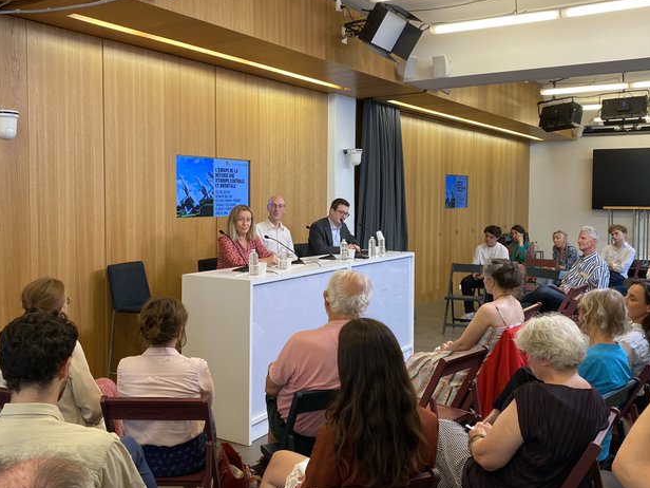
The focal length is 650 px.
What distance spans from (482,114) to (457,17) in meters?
2.99

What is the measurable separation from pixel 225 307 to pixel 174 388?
149cm

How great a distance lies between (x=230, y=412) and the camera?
4213 mm

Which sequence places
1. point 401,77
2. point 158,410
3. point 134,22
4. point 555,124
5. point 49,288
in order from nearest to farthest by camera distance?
1. point 158,410
2. point 49,288
3. point 134,22
4. point 401,77
5. point 555,124

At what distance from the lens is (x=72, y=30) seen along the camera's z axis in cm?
490

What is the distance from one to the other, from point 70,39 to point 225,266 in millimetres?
2105

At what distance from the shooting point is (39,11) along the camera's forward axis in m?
4.26

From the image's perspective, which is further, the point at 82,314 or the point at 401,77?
the point at 401,77

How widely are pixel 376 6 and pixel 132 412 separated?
14.7ft

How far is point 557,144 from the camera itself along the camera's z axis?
14.7 meters

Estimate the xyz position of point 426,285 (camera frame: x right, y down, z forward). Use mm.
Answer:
(1649, 675, 10483)

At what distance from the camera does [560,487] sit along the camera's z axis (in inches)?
84.8

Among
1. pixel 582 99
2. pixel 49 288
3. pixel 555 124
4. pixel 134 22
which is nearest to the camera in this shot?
pixel 49 288

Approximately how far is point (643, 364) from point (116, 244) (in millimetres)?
3963

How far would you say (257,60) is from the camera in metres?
6.01

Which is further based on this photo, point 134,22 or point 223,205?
point 223,205

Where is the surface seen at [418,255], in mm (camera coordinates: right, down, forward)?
(1476, 175, 10228)

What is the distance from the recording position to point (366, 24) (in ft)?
19.3

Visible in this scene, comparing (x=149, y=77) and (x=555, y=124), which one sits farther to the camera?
(x=555, y=124)

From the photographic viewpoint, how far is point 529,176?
1502 cm

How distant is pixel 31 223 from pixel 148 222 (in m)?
1.11

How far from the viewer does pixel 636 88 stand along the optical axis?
406 inches

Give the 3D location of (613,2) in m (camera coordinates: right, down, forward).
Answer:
(2.42, -2.02, 5.42)
